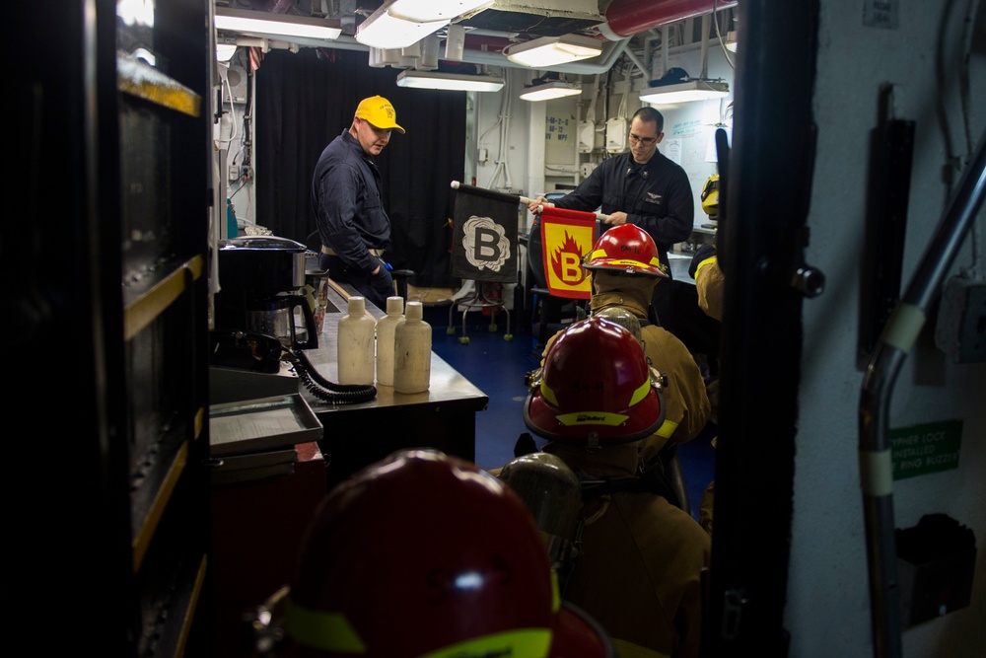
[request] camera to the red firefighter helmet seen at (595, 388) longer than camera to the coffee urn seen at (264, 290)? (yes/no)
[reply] no
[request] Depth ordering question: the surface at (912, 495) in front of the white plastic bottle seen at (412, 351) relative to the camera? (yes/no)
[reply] yes
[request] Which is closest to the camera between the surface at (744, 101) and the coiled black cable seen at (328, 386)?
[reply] the surface at (744, 101)
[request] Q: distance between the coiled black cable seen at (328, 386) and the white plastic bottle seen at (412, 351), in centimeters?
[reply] 22.0 cm
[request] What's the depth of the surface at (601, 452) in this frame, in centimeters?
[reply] 240.7 cm
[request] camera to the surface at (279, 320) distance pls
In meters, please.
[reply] 3.084 m
